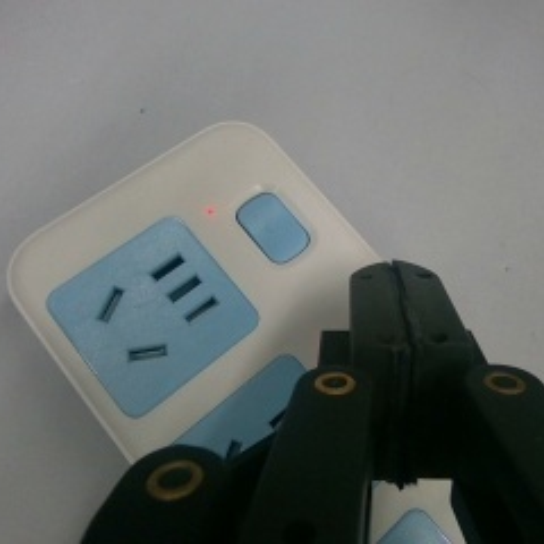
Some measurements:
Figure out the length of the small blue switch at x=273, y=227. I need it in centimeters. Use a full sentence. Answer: In the real world, the longest dimension of the small blue switch at x=273, y=227 is about 1.7 centimetres.
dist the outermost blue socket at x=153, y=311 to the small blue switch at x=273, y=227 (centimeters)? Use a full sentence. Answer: As the crow flies, the outermost blue socket at x=153, y=311 to the small blue switch at x=273, y=227 is 3.3 centimetres.
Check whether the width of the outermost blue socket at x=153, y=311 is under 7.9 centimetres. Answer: yes
